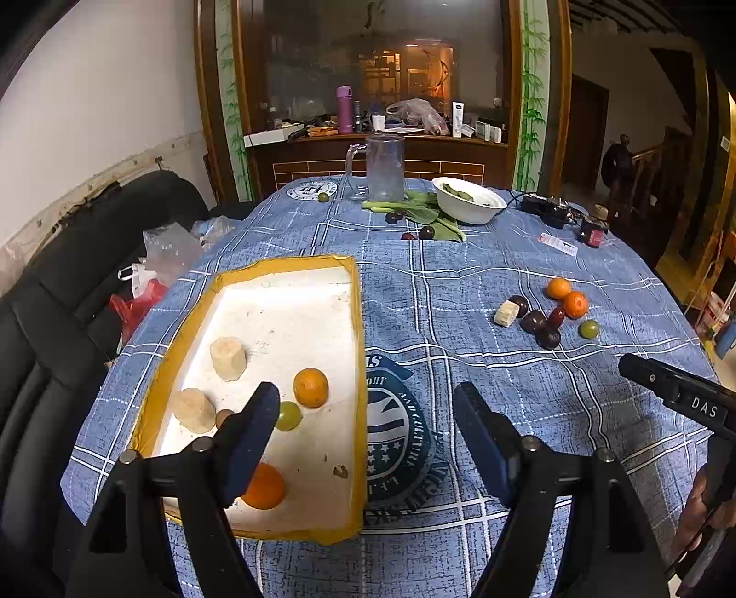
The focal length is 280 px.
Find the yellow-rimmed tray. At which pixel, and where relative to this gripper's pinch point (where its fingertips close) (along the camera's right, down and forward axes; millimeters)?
(360,368), offset (-4, 9, 78)

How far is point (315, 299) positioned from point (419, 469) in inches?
9.08

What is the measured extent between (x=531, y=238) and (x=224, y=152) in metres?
1.550

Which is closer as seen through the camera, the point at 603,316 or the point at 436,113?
the point at 603,316

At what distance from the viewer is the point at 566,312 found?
11.83 inches

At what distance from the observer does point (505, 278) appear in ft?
1.168

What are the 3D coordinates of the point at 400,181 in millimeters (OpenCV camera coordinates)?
(70, -263, 537)

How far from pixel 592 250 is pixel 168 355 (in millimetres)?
717

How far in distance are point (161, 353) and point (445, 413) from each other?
1.012ft

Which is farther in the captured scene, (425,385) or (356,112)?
(356,112)

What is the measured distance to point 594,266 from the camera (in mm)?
393

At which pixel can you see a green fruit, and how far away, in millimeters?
[289,415], 210 millimeters

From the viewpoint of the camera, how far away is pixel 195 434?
0.657ft

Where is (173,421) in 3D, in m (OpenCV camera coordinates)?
(-0.182, 0.106, 0.205)

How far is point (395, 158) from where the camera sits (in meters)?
0.498

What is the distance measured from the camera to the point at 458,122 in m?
0.950

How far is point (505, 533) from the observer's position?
4.0cm

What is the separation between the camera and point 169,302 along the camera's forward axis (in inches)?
13.15
